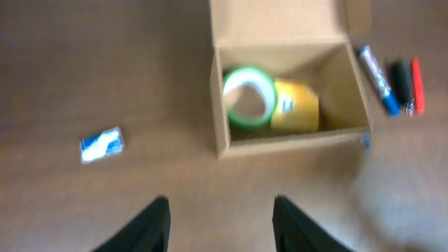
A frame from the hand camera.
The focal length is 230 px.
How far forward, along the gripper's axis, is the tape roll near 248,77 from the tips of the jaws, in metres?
About 0.284 metres
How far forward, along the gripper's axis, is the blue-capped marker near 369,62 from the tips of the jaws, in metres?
About 0.360 metres
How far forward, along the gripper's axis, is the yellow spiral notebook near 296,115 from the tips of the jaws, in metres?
About 0.274 metres
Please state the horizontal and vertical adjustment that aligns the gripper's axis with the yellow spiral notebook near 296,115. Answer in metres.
0.118 metres right / 0.076 metres down
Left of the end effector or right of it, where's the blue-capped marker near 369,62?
Right
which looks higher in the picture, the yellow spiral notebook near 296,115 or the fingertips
The yellow spiral notebook near 296,115
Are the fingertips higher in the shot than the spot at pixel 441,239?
Yes
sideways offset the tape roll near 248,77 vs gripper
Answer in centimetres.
3.7 centimetres right
